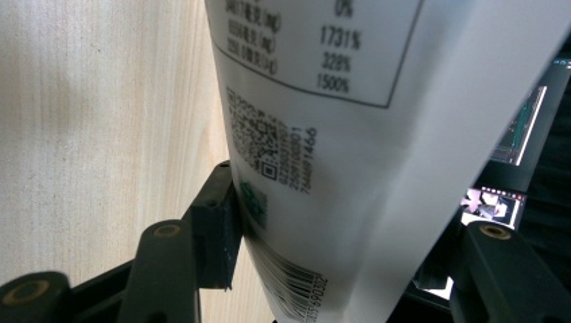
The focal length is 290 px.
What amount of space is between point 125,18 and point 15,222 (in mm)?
108

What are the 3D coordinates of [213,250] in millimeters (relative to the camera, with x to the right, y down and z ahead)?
(-19, 23, 76)

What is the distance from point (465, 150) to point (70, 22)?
159 millimetres

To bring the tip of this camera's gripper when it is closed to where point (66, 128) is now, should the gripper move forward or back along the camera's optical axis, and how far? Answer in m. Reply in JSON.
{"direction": "forward", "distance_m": 0.024}

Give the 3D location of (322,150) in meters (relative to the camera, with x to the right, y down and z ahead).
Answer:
(0.007, -0.002, 0.054)

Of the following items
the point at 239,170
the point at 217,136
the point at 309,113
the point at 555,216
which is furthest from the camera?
the point at 555,216

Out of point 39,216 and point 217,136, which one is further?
point 217,136

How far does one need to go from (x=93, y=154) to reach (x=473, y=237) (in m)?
0.166

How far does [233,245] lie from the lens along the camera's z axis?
0.082 m

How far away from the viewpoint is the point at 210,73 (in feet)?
0.678

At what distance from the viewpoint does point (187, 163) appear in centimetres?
20.8

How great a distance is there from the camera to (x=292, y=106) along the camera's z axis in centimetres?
5.1

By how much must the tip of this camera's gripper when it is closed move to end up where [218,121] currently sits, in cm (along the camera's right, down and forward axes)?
(-6.0, -3.7, 11.3)

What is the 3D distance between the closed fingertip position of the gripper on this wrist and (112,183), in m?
0.117

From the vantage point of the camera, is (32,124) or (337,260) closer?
(337,260)

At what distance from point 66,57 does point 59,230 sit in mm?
84

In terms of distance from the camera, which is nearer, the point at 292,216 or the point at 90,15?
the point at 292,216

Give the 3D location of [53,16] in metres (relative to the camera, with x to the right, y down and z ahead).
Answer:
(-0.097, -0.060, 0.122)

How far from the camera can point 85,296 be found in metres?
0.062

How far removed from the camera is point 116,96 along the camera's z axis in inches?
6.02

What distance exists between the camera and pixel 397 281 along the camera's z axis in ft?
0.235

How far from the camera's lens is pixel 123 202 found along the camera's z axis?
0.562 feet

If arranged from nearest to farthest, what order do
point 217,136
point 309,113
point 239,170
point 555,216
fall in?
point 309,113
point 239,170
point 217,136
point 555,216

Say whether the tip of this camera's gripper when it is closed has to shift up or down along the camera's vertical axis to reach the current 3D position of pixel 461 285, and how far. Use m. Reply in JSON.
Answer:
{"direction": "down", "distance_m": 0.024}

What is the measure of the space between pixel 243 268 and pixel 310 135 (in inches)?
11.40

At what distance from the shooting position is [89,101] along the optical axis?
5.59 inches

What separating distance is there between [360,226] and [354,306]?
0.100 feet
